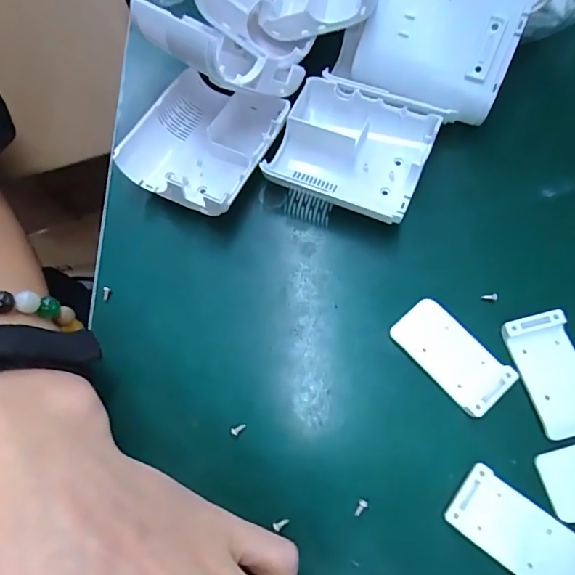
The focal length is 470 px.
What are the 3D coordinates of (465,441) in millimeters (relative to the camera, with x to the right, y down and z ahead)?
(79, 69, 212)

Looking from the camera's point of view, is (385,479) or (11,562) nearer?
(11,562)

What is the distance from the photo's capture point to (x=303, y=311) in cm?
24.1

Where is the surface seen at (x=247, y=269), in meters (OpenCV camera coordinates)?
(-0.022, -0.010, 0.256)

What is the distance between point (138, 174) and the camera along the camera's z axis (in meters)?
0.255

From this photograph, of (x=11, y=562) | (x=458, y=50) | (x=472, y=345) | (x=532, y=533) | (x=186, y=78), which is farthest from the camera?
(x=186, y=78)

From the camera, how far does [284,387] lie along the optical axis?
0.228 metres

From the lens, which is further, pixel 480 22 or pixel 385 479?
pixel 480 22

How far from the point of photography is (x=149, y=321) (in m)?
0.247

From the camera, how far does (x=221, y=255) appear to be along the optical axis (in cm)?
26.3

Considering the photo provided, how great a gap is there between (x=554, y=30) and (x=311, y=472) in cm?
29.7

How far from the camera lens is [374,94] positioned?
260 millimetres

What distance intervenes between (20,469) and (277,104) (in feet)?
0.705

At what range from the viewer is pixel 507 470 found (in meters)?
0.208

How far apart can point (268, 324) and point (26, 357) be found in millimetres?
109

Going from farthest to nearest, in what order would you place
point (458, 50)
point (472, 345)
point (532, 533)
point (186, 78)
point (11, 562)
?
point (186, 78), point (458, 50), point (472, 345), point (532, 533), point (11, 562)

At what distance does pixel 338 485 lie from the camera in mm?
211

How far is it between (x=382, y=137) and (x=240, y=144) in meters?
0.082

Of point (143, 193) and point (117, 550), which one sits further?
point (143, 193)

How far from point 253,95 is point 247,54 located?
1.23 inches

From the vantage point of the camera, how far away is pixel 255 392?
0.228 metres

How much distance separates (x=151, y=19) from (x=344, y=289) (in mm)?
168

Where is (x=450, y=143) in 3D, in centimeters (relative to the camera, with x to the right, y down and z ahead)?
(9.4, -8.3, 27.4)
